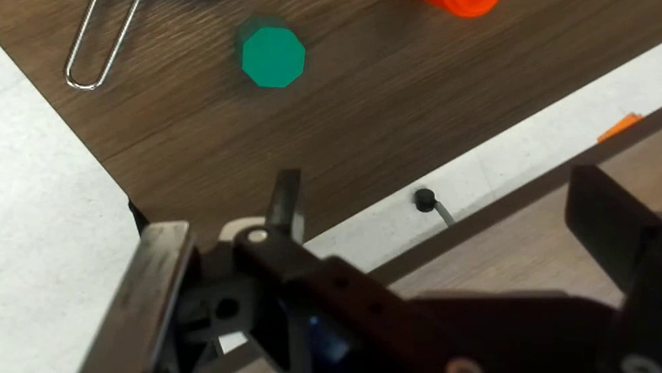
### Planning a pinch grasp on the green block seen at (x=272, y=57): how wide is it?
The width of the green block seen at (x=272, y=57) is 4.8 centimetres.

